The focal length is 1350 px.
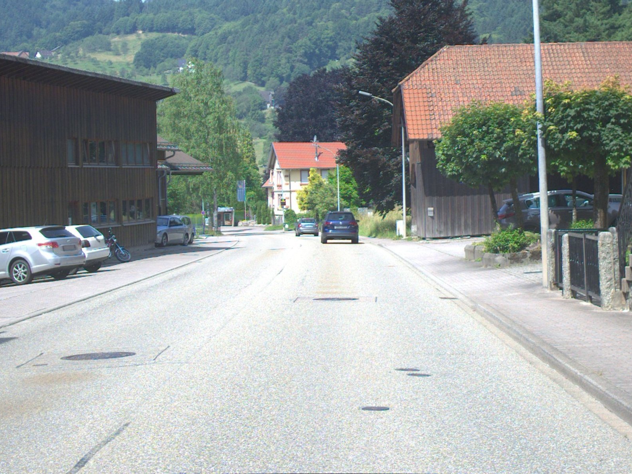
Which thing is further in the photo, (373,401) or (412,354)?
(412,354)

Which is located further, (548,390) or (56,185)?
(56,185)

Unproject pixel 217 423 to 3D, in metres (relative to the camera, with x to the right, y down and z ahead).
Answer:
(-0.72, 1.35, 9.86)

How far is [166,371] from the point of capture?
42.7ft

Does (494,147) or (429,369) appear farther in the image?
(494,147)

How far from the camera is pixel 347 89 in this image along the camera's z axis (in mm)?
76744

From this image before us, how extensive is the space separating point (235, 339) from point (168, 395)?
16.0 ft

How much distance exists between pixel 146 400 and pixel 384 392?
203cm

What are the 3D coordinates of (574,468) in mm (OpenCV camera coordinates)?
(1569, 1395, 8196)

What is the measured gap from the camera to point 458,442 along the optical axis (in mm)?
9065

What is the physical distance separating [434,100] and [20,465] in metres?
53.7

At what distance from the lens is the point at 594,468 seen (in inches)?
320

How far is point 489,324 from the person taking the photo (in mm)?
18359

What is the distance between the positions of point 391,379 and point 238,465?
436 cm

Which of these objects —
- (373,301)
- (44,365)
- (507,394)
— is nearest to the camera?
(507,394)

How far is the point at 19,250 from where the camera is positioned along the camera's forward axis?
1390 inches

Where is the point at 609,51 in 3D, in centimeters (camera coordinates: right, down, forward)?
(1385, -871, 6374)

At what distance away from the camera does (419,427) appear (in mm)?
9749

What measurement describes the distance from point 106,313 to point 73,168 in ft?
95.0

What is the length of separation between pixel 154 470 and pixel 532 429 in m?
3.08

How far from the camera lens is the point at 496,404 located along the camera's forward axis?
10936mm

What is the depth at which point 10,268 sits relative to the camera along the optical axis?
35406 millimetres

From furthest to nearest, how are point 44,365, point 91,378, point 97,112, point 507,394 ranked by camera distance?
1. point 97,112
2. point 44,365
3. point 91,378
4. point 507,394
